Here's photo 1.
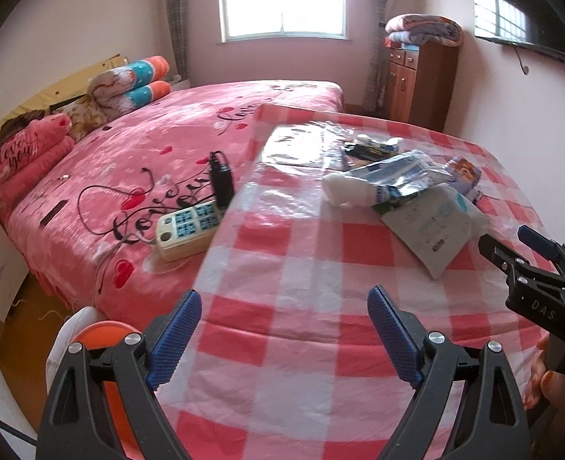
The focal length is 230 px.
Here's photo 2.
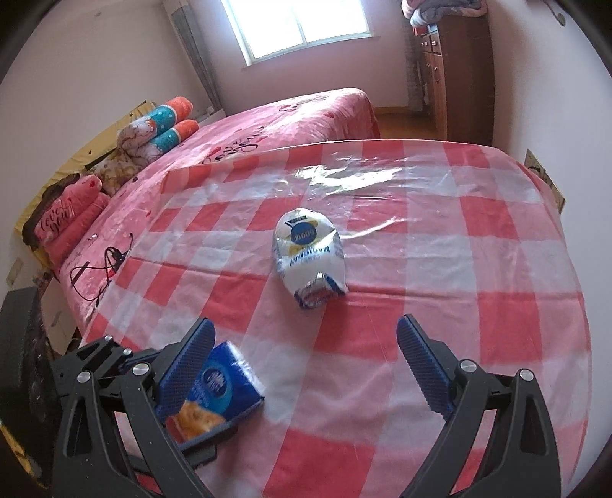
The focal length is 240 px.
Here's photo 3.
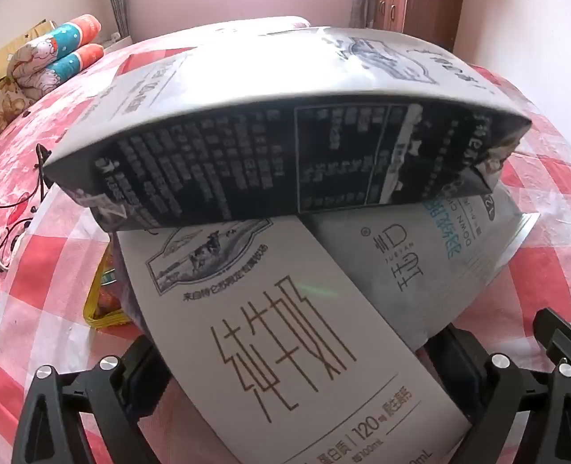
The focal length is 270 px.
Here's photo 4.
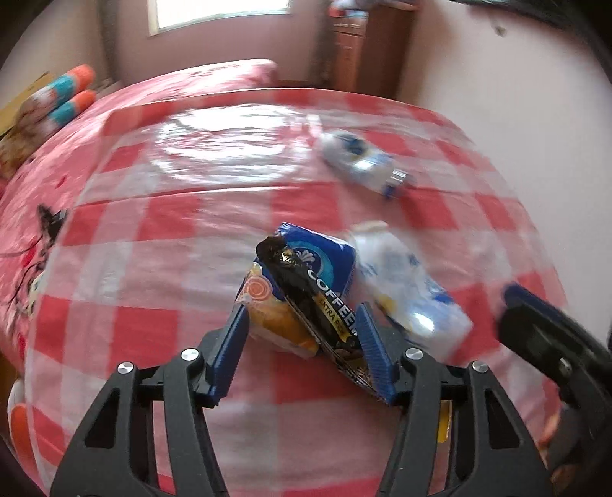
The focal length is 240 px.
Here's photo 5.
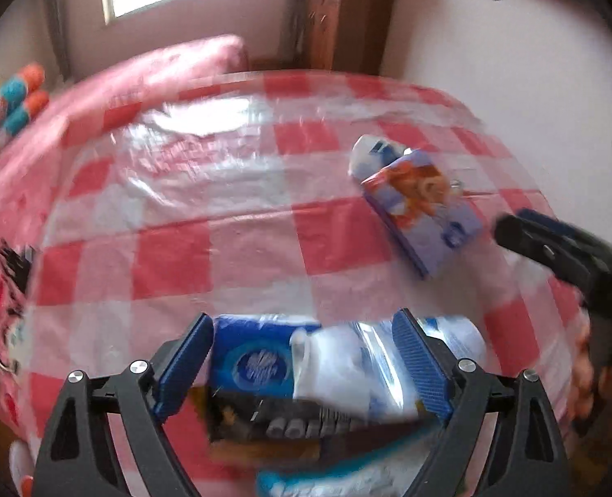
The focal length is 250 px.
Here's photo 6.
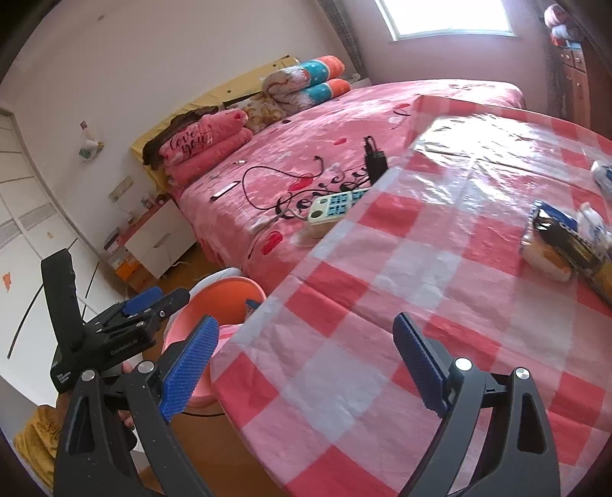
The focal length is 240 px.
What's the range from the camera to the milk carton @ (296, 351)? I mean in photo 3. 6.1 cm from the camera.
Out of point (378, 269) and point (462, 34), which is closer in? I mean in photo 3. It's point (378, 269).
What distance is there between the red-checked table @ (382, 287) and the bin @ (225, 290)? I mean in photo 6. About 30.3 cm.
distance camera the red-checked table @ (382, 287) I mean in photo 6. The camera is 17.7 cm from the red-checked table @ (382, 287).
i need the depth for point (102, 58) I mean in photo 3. I'd say 127.6 cm.
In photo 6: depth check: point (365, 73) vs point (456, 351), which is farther Looks like point (365, 73).
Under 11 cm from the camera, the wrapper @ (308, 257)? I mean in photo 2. no
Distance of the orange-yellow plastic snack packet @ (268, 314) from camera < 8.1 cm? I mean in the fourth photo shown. no
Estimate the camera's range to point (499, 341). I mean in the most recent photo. I'd estimate 10.5 cm.
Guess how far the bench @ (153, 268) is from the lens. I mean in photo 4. It's roughly 14.4 cm from the lens.
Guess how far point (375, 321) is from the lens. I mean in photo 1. Roughly 9.8 cm from the viewpoint.
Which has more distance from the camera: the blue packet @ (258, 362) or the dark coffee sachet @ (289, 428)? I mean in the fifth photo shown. It's the blue packet.
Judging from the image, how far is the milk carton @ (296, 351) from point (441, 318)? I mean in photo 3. 5.2 cm
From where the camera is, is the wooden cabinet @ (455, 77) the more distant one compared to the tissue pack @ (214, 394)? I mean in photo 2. yes
